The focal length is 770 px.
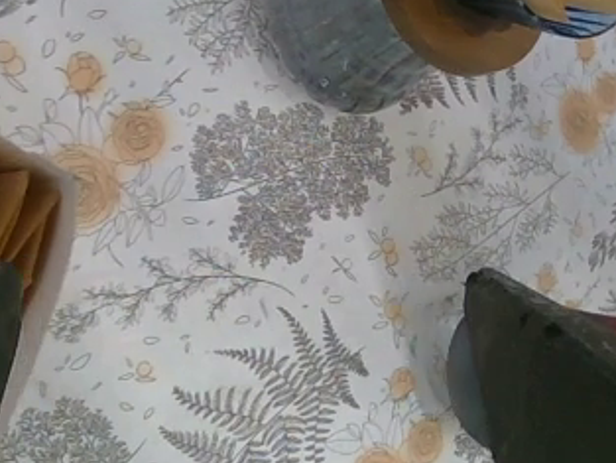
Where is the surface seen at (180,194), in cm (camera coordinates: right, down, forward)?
(-6.5, -1.9, 38.6)

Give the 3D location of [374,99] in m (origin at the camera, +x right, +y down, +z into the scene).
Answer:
(0.035, -0.071, 0.412)

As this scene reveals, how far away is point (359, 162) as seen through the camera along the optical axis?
1.474ft

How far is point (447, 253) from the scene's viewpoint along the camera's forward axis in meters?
0.484

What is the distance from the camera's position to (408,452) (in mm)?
462

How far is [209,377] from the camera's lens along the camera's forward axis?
0.392 meters

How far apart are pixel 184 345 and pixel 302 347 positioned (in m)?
0.071

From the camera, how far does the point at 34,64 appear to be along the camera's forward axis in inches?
13.62

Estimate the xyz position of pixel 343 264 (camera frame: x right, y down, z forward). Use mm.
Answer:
(19, 18, 441)

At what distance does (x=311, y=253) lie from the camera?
1.408ft

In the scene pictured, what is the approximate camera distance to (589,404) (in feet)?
0.327

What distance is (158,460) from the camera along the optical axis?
0.376 meters

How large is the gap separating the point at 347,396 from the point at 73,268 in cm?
17.3

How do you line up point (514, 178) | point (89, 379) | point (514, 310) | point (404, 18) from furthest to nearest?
1. point (514, 178)
2. point (89, 379)
3. point (404, 18)
4. point (514, 310)

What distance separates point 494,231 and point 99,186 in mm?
265

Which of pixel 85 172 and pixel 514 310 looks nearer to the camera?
pixel 514 310

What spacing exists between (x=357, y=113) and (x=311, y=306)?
0.110 meters

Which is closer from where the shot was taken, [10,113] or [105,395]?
[10,113]

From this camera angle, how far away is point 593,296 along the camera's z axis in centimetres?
55.9

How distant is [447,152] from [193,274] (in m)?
0.189

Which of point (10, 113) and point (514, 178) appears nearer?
point (10, 113)

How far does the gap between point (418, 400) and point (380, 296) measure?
6.8cm

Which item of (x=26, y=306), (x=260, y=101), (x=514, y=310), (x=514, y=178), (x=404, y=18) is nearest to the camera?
(x=514, y=310)
